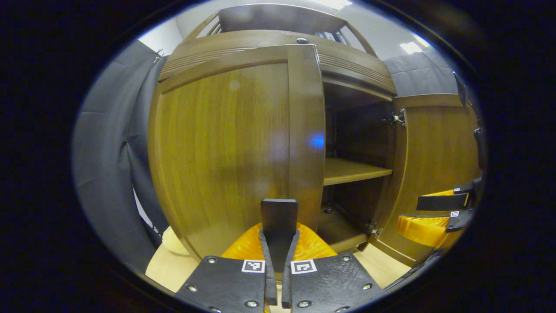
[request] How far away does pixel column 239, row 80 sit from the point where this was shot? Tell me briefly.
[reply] Pixel column 239, row 80 appears at a camera distance of 132 mm.
